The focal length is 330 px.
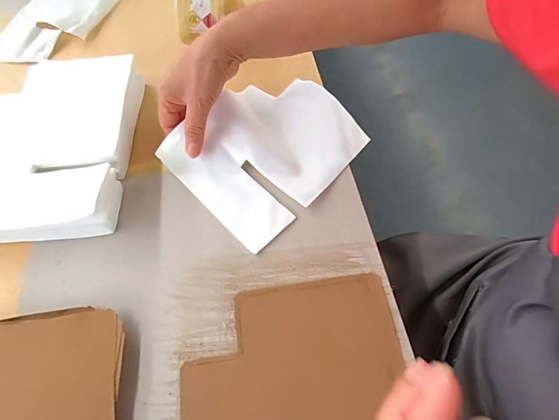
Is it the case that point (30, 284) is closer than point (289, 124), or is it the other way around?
point (30, 284)

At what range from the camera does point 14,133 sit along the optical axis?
0.376 metres

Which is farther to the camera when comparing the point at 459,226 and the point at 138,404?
the point at 459,226

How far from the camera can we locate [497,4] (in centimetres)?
25.3

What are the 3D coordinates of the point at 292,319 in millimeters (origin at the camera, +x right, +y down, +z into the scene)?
(12, 104, 319)

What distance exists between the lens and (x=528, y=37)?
248 mm

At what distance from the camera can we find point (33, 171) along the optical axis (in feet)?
1.151

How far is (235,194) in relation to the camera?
38.0cm

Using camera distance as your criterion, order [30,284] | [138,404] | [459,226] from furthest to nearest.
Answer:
[459,226], [30,284], [138,404]

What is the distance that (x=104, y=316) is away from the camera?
30.4 centimetres

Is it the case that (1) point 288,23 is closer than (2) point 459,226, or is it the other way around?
(1) point 288,23

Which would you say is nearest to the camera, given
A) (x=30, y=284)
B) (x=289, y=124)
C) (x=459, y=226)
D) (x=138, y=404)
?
(x=138, y=404)

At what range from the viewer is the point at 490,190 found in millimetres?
1238

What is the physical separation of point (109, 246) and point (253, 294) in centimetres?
16.5

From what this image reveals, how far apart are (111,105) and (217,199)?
0.555ft

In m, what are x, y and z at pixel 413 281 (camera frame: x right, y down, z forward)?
(0.173, 0.092, 0.436)

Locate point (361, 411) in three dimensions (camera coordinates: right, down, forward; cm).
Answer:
(6.8, 16.7, 28.0)

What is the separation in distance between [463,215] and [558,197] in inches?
11.38

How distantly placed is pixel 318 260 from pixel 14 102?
41.0cm

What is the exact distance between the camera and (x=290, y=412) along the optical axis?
28.1cm

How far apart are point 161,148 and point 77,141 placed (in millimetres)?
91

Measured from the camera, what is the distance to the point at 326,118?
1.426ft

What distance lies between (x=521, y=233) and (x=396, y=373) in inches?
48.07
